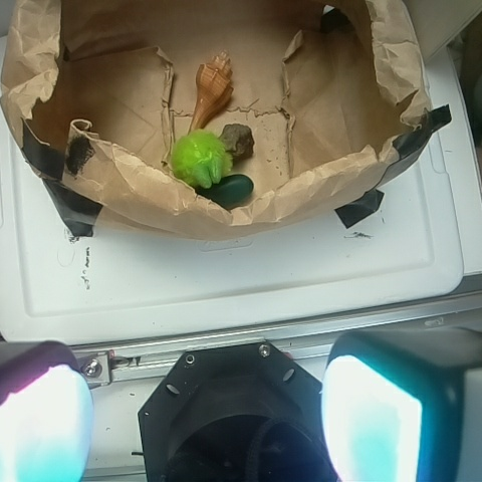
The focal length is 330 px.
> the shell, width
roughly 3.0 cm
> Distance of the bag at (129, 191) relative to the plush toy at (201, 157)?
roughly 8.8 cm
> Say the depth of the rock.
roughly 27.0 cm
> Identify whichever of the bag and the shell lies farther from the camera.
the shell
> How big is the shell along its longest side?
roughly 5.5 cm
